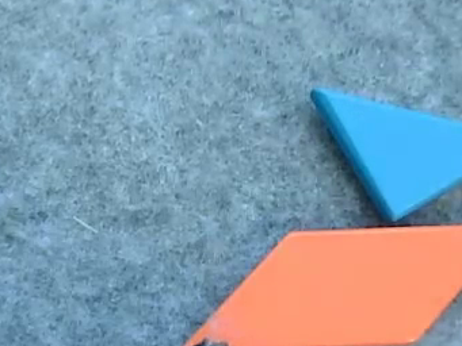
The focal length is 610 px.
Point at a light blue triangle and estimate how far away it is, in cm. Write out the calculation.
Location: (411, 154)
Endpoints: (391, 220), (418, 111)
Span in the image = √((418 − 391)² + (220 − 111)²) = 112 px
Physical span ≈ 2.4 cm
Depth = focal length × physical span / span in the image = 610 × 2.4 / 112 = 13.1 cm
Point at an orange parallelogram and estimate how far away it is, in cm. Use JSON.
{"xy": [358, 289], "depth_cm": 12.7}
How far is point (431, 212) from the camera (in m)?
0.14
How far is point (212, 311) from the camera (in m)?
0.14
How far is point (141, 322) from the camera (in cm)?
13.6
